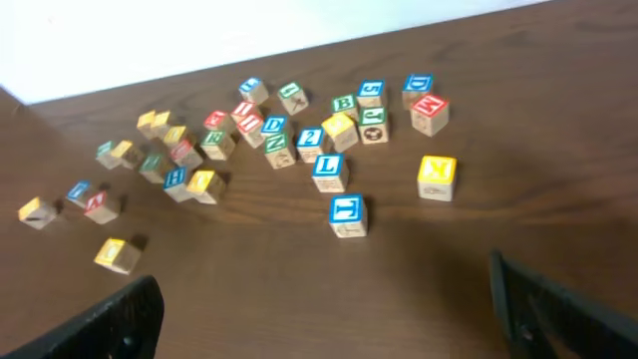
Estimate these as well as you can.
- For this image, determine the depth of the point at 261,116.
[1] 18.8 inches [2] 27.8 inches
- [1] 18.8 inches
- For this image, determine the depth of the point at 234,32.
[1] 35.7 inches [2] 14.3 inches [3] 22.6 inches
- [3] 22.6 inches
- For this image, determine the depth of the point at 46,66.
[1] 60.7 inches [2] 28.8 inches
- [2] 28.8 inches
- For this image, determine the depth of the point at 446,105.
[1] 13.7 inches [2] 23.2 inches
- [1] 13.7 inches
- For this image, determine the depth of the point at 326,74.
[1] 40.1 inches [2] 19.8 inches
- [2] 19.8 inches
